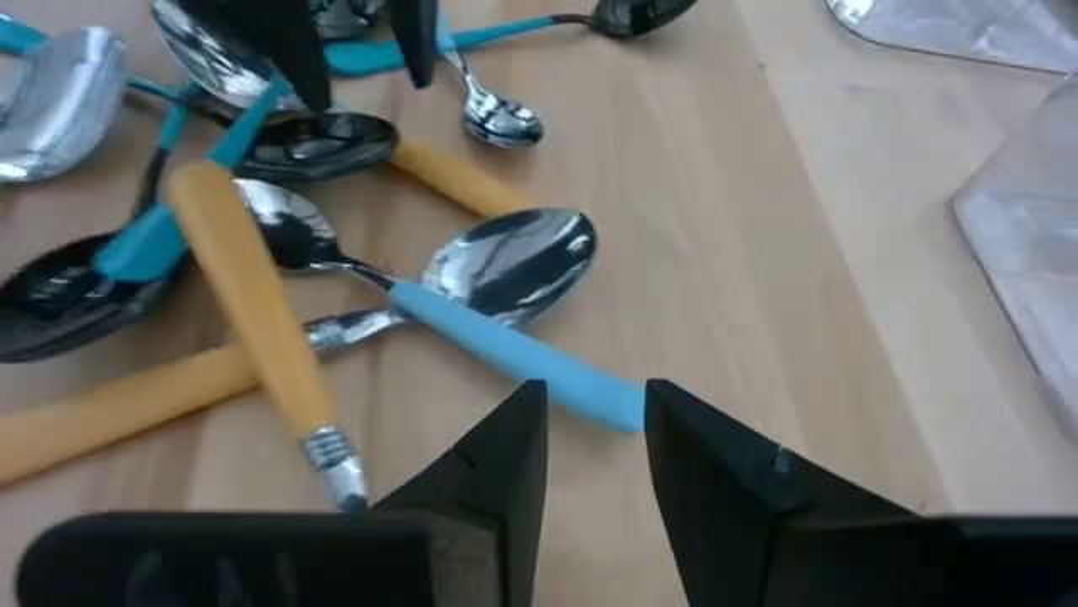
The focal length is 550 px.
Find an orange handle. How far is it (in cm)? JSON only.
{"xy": [64, 429], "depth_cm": 14.3}
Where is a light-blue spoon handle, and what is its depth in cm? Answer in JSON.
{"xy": [144, 252], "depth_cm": 16.1}
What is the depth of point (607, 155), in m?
0.236
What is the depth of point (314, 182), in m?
0.202
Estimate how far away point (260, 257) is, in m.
0.158
